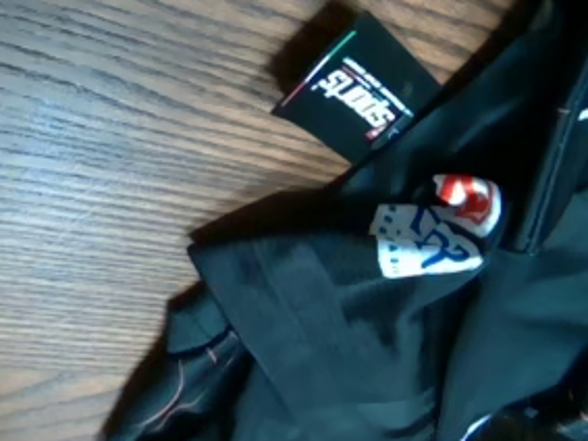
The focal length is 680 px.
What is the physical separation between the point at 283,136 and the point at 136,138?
0.038 meters

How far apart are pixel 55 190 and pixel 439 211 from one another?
3.90 inches

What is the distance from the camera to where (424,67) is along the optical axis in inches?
6.71

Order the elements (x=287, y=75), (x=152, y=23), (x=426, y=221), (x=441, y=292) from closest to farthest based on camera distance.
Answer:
(x=152, y=23)
(x=287, y=75)
(x=426, y=221)
(x=441, y=292)

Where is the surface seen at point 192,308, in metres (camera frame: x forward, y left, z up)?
(0.206, 0.032, -0.027)

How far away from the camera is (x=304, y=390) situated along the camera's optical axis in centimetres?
23.1

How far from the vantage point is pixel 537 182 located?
7.18 inches

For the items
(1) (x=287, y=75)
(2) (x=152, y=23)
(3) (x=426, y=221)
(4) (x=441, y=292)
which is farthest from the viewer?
(4) (x=441, y=292)

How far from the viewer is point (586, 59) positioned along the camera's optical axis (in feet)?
0.538

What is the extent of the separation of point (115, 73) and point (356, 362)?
0.129 meters

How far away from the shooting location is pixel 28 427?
224 millimetres

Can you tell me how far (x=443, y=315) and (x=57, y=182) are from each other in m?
0.131

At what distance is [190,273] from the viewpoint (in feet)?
0.645

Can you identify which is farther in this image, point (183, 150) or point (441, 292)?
point (441, 292)

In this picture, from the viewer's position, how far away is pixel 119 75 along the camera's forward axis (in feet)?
0.469

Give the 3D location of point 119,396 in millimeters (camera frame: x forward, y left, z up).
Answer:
(228, 60, -61)

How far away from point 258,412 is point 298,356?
0.102 feet

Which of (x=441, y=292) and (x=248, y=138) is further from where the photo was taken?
(x=441, y=292)

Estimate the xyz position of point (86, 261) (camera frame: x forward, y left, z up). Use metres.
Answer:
(0.178, 0.057, -0.011)

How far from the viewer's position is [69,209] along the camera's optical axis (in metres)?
0.164

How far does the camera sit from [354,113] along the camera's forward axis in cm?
17.0

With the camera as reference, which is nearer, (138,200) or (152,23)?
(152,23)

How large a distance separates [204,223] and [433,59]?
7.1cm
